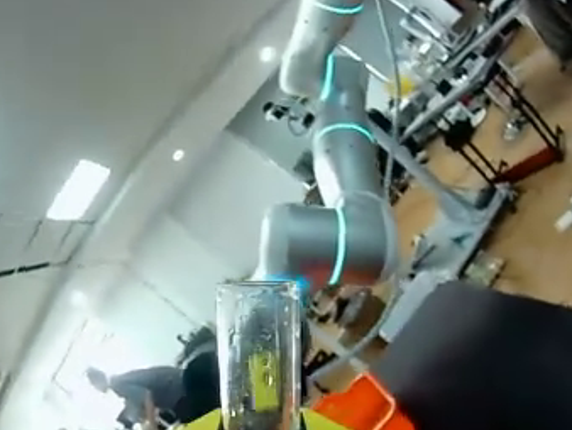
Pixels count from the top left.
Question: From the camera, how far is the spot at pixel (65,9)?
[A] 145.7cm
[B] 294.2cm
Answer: A

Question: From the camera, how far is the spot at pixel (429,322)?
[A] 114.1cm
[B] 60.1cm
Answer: B

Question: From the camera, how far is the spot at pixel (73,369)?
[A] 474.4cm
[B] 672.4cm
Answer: A

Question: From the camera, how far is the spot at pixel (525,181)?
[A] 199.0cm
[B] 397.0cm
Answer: A

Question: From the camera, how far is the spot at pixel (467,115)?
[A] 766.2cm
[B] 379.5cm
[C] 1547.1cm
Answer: B

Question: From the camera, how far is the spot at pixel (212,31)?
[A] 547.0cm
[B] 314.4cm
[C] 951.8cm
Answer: B

